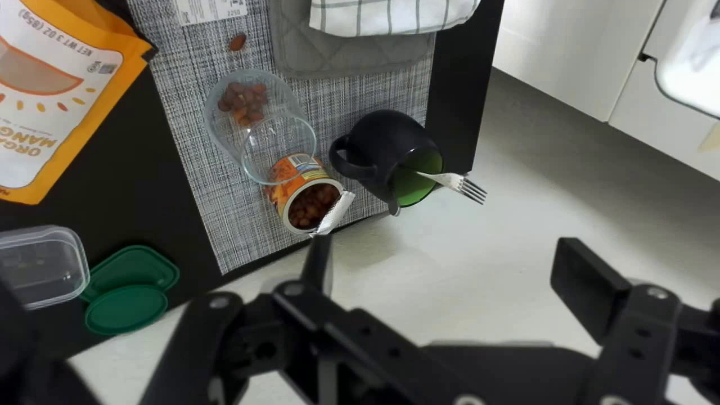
I'd like to know the width of the orange can at column 304, row 197. Give it in centimeters.
9.0 cm

